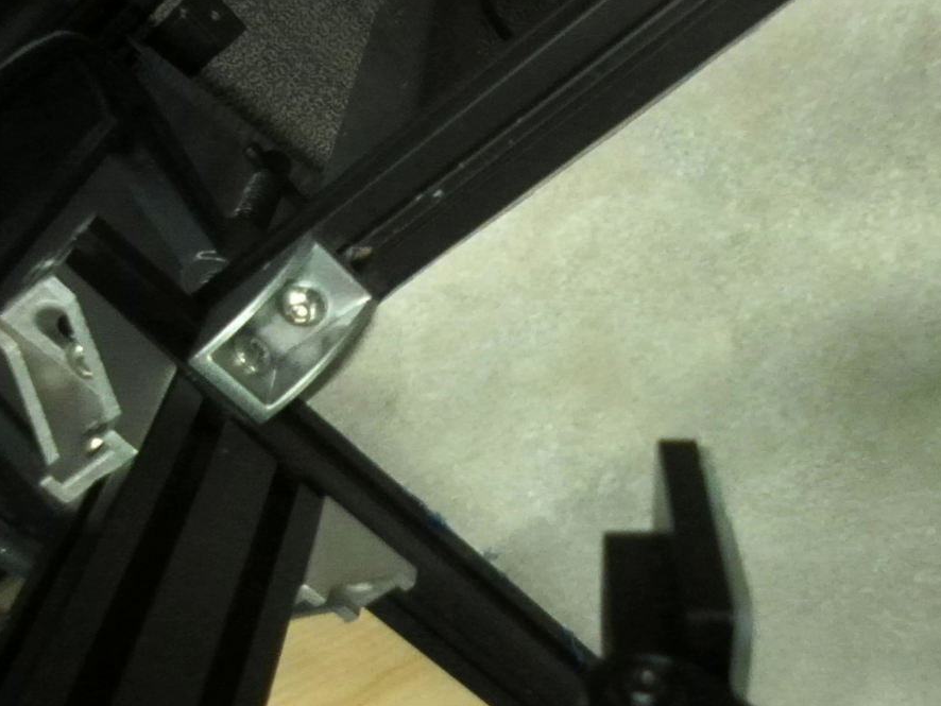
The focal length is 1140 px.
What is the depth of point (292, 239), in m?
0.223
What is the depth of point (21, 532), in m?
0.228
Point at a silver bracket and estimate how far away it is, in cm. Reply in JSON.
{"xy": [284, 330], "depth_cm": 22.6}
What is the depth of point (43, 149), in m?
0.286
